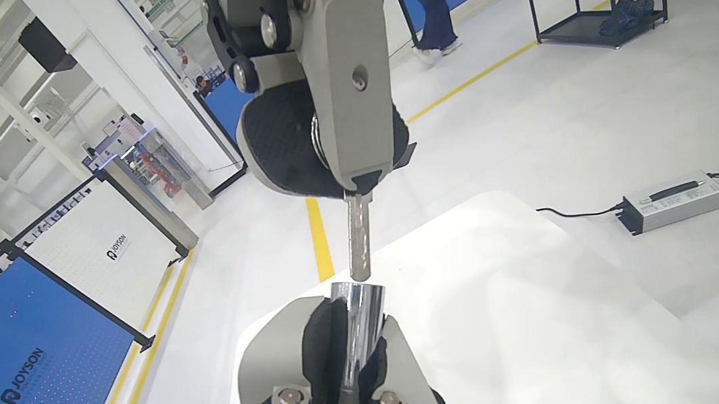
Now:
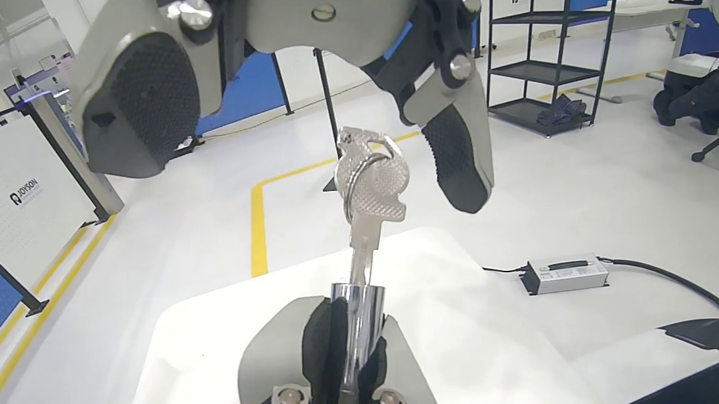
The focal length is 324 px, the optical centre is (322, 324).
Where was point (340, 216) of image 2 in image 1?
[396, 197]
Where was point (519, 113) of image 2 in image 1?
[577, 31]
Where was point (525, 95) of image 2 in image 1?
[579, 9]
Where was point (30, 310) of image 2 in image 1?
[142, 347]
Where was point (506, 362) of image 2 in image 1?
[596, 332]
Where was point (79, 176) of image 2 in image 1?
[157, 222]
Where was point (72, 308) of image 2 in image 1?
[174, 338]
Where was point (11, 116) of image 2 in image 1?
[92, 184]
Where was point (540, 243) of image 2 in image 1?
[631, 173]
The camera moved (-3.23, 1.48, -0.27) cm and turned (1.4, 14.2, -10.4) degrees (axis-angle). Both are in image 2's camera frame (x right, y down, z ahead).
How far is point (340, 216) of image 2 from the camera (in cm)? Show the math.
Same point in image 1: (396, 197)
Lens distortion: small
Corrected for the turn = (396, 197) rotated by (-1.4, -14.2, 10.4) degrees = (335, 218)
Shift in x = 335 - 340 = -5 px, too small to triangulate
Depth ≈ 208.4 cm
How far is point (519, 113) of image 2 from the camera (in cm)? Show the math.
Same point in image 1: (577, 31)
Lens distortion: too large to triangulate
Depth ≈ 249.2 cm
